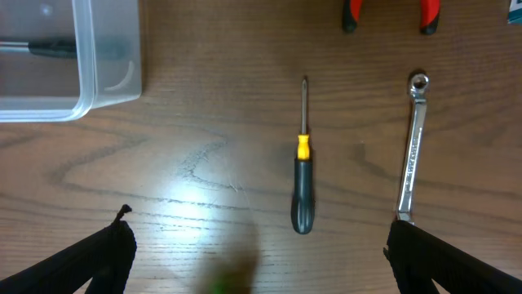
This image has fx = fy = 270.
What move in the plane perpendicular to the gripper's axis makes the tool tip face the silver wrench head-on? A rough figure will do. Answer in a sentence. Relative to where the gripper currently aims, the silver wrench lies 15cm right and 2cm up.
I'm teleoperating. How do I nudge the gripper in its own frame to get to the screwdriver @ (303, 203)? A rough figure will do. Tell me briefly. Move the gripper 4cm right, 8cm down and 13cm forward.
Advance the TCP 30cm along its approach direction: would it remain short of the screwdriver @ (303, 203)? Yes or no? no
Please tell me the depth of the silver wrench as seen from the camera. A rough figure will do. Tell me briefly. The depth of the silver wrench is 24cm.
